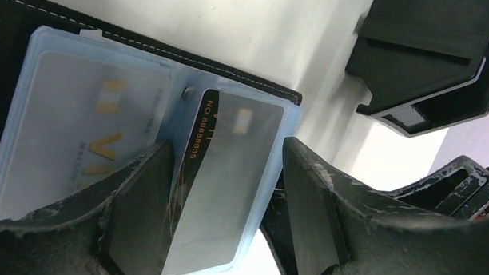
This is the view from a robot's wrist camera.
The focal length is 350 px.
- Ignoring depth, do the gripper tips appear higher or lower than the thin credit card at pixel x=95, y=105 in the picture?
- The gripper tips are lower in the picture.
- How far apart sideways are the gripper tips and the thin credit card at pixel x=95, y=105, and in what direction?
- 1.6 in left or so.
